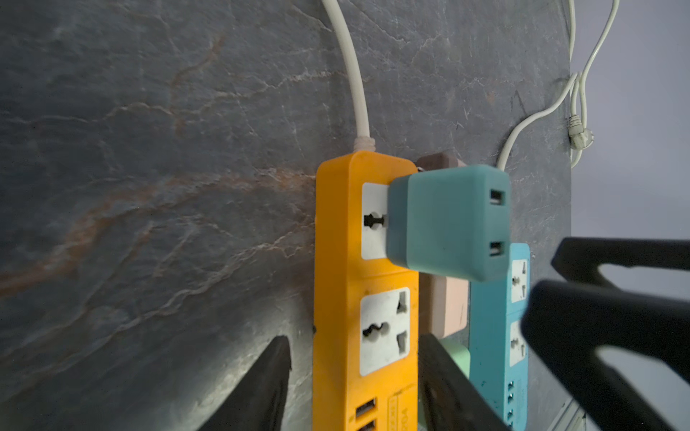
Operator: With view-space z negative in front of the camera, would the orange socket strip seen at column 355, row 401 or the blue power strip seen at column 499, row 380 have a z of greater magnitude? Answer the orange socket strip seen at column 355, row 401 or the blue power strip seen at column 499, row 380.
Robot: The blue power strip
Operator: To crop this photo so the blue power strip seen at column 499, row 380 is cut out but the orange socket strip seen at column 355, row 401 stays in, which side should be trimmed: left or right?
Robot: Right
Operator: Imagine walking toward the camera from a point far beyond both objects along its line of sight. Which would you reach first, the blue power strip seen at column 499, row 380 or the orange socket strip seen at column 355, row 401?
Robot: The blue power strip
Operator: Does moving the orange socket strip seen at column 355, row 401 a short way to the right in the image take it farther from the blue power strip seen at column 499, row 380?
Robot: No
